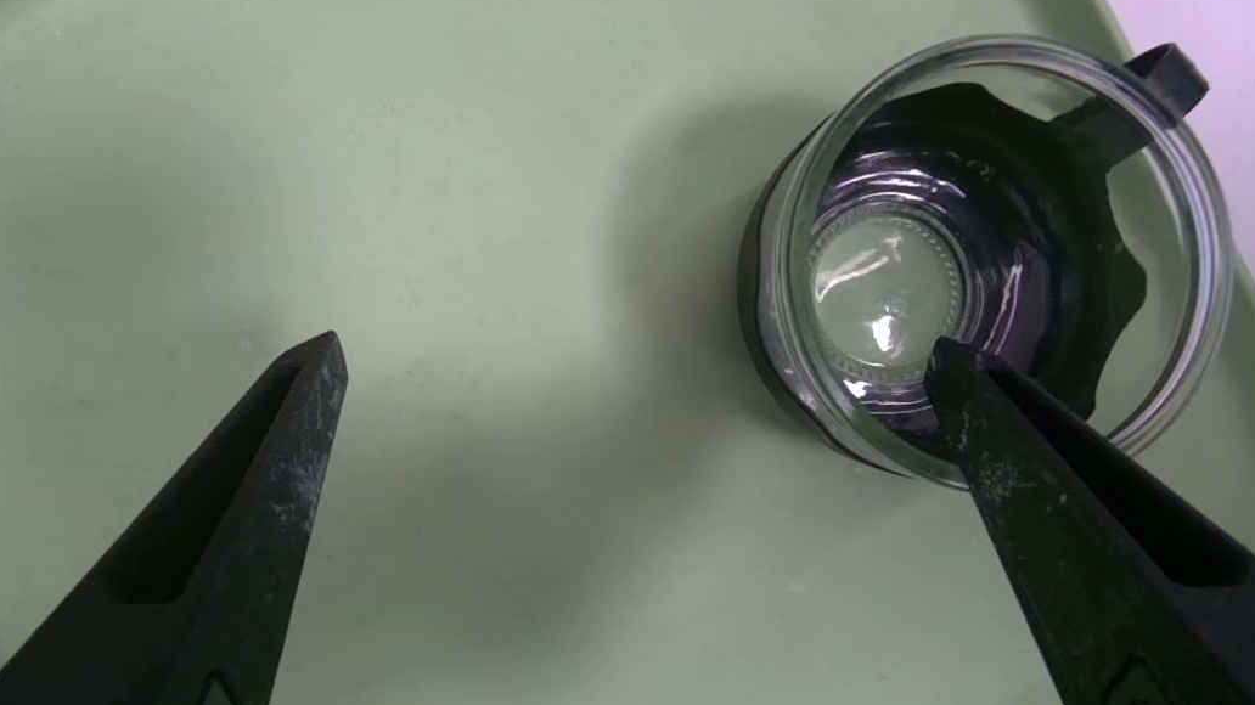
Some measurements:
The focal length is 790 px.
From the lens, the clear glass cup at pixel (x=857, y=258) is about 17.6 centimeters away.
